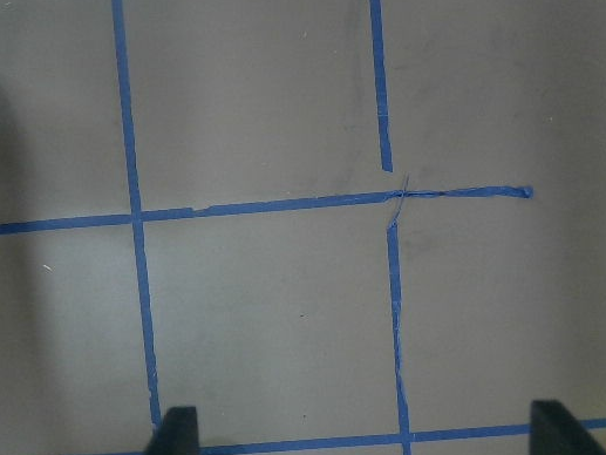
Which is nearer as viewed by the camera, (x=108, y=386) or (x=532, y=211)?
(x=532, y=211)

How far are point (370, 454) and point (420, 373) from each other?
95 millimetres

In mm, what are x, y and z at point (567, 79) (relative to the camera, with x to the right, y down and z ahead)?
(249, -139, 501)

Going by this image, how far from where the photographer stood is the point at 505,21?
49.9cm

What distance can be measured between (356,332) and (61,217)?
0.307 meters

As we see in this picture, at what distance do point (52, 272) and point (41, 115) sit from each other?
0.497ft

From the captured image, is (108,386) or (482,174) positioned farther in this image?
(108,386)

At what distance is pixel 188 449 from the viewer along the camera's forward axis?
13.6 centimetres

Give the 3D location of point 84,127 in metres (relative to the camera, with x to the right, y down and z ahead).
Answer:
(-0.208, -0.096, 0.524)

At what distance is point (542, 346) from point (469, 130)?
22.1 cm

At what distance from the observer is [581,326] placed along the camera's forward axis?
1.710 ft

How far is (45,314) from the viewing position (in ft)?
1.779

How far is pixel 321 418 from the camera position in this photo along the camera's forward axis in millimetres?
540

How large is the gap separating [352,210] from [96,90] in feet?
0.879

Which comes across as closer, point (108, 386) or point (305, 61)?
point (305, 61)

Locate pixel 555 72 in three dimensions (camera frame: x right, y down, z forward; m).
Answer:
(0.236, -0.146, 0.501)

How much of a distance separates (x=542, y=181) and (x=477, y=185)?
61mm

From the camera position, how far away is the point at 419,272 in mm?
523

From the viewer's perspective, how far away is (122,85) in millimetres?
519

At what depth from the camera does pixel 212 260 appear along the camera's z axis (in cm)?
53.1

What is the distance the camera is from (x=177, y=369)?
1.778ft
